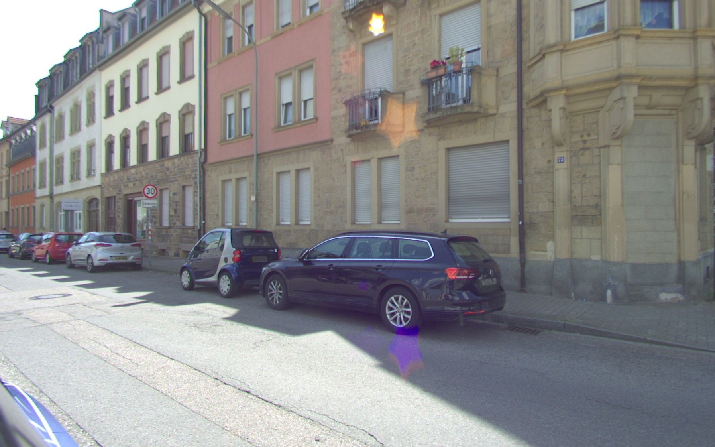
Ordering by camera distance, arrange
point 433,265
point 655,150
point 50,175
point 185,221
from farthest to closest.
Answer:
point 50,175
point 185,221
point 655,150
point 433,265

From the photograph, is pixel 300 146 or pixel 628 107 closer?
pixel 628 107

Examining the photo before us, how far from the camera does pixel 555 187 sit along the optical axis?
8.26 metres

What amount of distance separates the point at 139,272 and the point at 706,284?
16815 mm

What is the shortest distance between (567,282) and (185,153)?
54.7 feet

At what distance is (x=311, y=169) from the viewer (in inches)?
508

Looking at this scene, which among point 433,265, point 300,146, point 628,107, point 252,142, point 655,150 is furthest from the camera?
point 252,142

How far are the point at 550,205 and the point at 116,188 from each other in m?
23.4

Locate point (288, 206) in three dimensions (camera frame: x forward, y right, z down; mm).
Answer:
(13934, -2418, -565)

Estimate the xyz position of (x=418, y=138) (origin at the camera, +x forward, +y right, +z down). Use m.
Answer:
(10.36, 1.60, -2.15)

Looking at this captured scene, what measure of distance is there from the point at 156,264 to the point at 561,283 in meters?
15.4

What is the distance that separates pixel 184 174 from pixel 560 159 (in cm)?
1568

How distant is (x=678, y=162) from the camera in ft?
25.2

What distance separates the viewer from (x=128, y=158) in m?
23.0

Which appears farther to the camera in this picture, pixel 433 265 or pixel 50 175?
pixel 50 175

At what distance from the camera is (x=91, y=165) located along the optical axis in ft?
86.4

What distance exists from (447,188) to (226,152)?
394 inches

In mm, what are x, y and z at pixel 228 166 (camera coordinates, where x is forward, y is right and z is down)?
(15878, -5159, -2242)

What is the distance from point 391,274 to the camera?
5.80m

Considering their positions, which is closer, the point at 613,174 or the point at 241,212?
the point at 613,174

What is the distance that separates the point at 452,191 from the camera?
996 centimetres

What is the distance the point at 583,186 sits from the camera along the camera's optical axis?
26.1ft

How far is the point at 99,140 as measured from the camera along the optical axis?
81.0ft
